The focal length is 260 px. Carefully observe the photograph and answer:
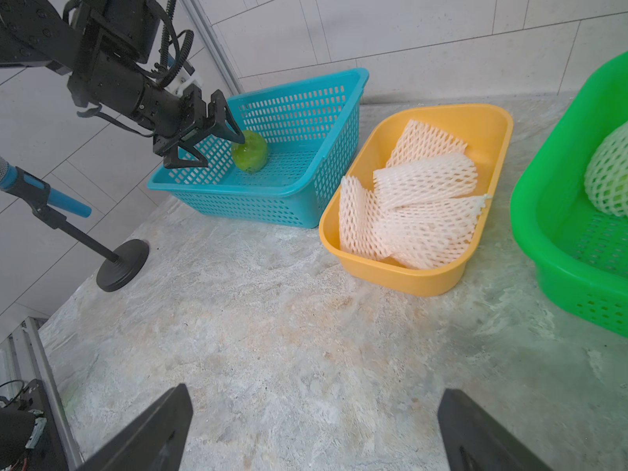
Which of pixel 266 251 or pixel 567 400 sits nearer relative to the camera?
pixel 567 400

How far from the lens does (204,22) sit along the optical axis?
0.686 metres

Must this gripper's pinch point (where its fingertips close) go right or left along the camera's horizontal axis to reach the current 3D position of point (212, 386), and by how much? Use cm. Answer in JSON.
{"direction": "left", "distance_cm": 12.4}

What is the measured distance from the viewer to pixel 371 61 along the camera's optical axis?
1.770 ft

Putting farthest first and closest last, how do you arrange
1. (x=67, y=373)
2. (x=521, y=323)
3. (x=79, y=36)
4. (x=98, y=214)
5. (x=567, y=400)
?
(x=98, y=214)
(x=67, y=373)
(x=79, y=36)
(x=521, y=323)
(x=567, y=400)

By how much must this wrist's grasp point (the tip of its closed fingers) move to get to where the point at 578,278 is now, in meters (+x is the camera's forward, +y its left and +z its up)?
(0.069, -0.162, 0.031)

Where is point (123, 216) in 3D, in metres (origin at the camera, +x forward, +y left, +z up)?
(0.663, 0.477, 0.043)

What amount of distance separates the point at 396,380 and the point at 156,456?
229 millimetres

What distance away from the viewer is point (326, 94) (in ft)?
1.544

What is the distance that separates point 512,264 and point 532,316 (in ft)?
0.174

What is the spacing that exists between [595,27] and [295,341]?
52.7 cm

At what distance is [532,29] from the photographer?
1.258 ft

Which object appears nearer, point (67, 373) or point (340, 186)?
point (340, 186)

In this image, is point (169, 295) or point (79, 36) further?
point (169, 295)

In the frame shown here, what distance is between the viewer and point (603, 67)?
0.830 ft

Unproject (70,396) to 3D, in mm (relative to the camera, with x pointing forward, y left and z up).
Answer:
(394, 377, -232)

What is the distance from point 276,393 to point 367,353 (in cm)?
10.8

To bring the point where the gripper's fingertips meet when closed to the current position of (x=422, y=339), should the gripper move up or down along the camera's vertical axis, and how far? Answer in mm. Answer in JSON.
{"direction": "down", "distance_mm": 44}

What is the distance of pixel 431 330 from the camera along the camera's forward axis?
0.869ft

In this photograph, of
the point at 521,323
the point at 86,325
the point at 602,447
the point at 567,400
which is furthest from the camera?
the point at 86,325

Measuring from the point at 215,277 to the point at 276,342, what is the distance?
168 millimetres

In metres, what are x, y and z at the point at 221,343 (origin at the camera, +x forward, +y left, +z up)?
(0.349, 0.125, -0.137)

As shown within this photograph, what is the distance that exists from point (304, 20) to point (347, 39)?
0.324 feet

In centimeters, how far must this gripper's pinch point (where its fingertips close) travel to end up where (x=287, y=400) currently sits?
21.5

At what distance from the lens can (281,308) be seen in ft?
1.137

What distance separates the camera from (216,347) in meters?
0.347

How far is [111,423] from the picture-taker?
33.6 centimetres
